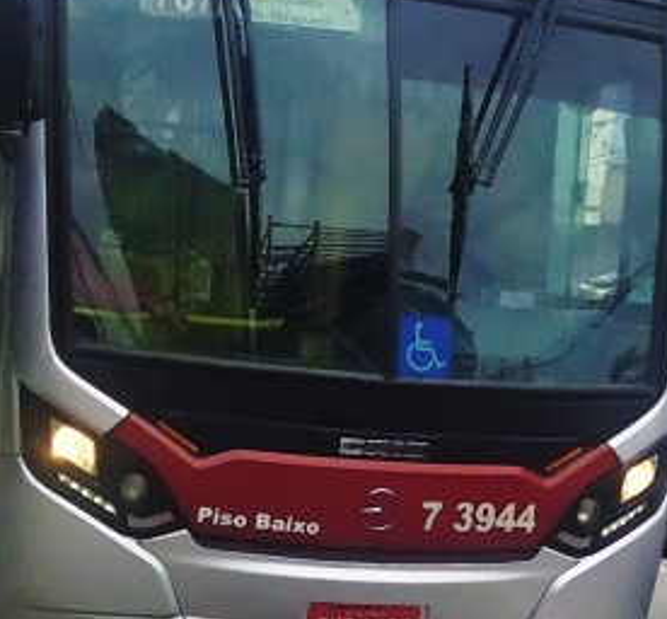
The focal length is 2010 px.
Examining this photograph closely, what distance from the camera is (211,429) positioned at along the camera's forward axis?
704cm

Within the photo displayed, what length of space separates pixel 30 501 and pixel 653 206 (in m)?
2.67

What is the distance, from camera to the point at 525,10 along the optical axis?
763 cm

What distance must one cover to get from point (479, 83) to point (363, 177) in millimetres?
618

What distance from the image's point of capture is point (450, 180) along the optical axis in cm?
735

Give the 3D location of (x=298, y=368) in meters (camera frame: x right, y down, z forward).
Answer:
(-0.12, 0.21, 7.13)

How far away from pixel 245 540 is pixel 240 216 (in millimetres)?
1151

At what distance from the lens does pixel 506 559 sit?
24.7 ft

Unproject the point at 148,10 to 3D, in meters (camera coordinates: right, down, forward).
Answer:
(-0.66, -1.07, 7.17)

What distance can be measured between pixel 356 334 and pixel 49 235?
3.78 feet

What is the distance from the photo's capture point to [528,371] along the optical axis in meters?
7.50

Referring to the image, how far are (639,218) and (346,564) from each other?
179 cm

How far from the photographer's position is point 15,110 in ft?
22.8

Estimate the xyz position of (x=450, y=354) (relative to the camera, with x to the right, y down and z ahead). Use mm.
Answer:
(426, 163, 7343)

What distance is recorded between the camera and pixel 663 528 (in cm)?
809

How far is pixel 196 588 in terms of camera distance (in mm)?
7064

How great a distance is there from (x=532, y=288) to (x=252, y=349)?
3.71 feet

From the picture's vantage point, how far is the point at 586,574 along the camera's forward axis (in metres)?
7.68
